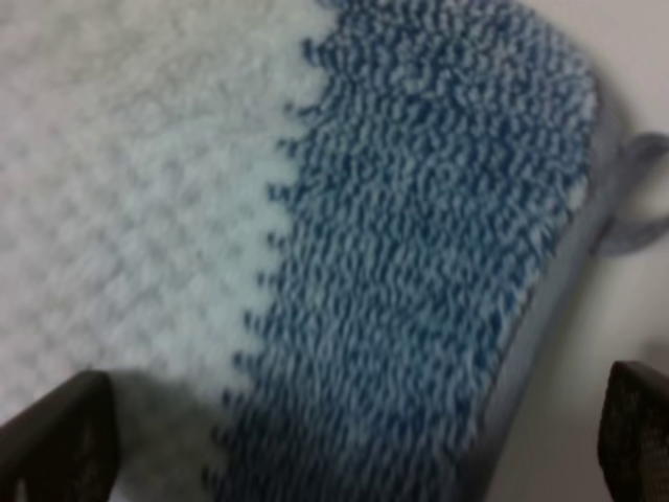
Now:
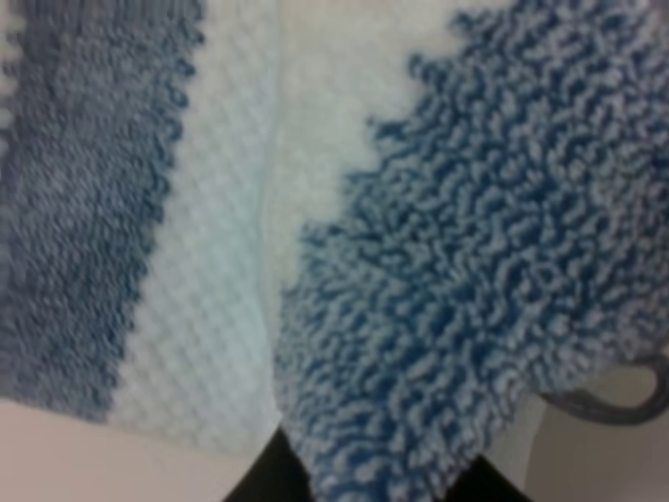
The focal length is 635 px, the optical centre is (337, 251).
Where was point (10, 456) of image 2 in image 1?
out of view
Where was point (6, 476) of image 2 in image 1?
out of view
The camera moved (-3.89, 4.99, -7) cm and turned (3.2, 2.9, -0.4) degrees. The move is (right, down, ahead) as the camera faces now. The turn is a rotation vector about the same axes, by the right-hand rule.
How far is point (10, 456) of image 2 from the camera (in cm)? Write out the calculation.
In image 1: out of view, so can't triangulate
Estimated depth ≈ 22.9 cm
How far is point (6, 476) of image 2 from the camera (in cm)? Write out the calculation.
In image 1: out of view, so can't triangulate
Estimated depth ≈ 23.1 cm
